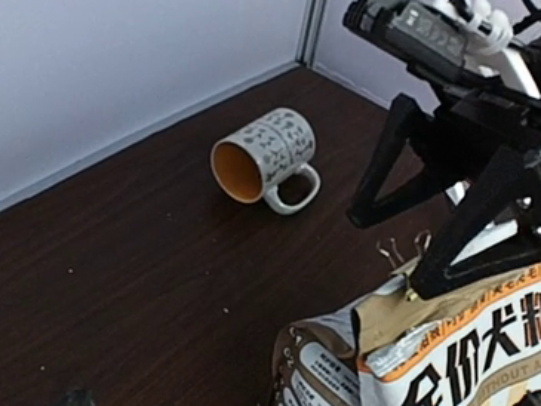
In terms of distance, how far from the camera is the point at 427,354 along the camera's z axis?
25.2 cm

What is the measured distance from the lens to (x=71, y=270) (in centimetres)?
52.7

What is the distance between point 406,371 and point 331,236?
388 millimetres

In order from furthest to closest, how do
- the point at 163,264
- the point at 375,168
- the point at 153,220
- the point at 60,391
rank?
1. the point at 153,220
2. the point at 163,264
3. the point at 60,391
4. the point at 375,168

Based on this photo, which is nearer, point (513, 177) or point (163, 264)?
point (513, 177)

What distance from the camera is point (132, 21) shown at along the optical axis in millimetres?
620

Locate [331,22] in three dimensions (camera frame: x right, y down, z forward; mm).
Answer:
(117, -351, 925)

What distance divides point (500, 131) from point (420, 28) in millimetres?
59

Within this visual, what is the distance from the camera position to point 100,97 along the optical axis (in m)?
0.65

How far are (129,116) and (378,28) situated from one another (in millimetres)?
579

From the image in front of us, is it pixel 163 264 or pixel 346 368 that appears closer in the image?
pixel 346 368

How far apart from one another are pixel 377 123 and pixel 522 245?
25.39 inches

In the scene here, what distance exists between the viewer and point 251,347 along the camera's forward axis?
495mm

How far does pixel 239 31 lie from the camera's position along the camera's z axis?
805 mm

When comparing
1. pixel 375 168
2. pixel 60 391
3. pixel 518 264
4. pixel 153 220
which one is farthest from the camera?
pixel 153 220

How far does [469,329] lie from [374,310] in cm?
10.0

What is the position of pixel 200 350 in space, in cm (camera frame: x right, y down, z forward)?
(-7.0, 14.7, 48.1)

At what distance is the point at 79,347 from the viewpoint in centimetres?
46.1

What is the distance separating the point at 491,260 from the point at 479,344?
0.11 metres

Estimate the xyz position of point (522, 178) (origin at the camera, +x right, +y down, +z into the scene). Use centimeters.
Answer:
(10.2, -0.9, 18.5)

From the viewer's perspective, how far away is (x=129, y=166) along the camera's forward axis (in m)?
0.67

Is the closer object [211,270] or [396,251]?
[211,270]

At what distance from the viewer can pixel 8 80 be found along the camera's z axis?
1.698ft
